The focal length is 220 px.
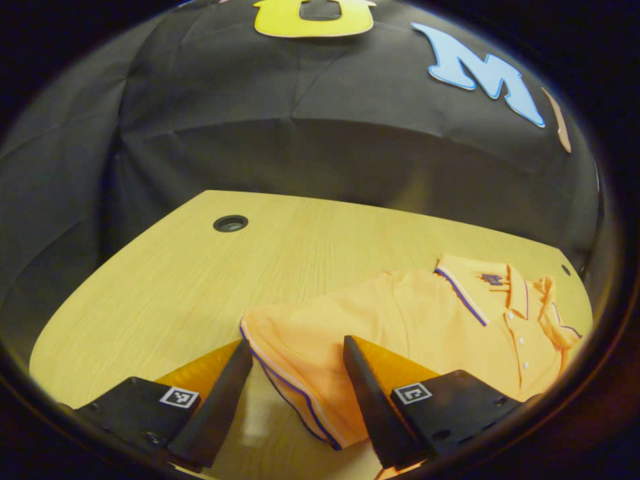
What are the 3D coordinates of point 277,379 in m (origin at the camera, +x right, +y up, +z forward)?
(-0.028, -0.118, 0.124)

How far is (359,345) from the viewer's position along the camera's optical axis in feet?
0.434

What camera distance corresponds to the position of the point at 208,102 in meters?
0.372

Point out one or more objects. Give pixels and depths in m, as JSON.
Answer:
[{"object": "pale wooden table", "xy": [169, 287], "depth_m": 0.181}]

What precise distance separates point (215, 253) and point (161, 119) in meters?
0.546

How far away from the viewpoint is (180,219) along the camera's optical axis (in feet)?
1.031

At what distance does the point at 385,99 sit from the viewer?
34.8 cm

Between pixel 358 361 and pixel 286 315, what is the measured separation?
0.086m

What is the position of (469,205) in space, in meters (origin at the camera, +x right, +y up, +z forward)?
(0.364, 0.095, 0.417)

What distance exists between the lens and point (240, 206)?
37.5 cm

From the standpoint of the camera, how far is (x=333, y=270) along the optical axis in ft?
0.802

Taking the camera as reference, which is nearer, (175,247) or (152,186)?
(175,247)

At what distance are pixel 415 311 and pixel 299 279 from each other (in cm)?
13.1

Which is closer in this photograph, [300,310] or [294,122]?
[300,310]

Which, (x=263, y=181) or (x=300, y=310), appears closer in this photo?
(x=300, y=310)

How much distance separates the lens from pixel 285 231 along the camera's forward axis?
31.1cm

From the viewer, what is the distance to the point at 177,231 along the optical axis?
280 mm

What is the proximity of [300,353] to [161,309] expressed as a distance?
0.140m
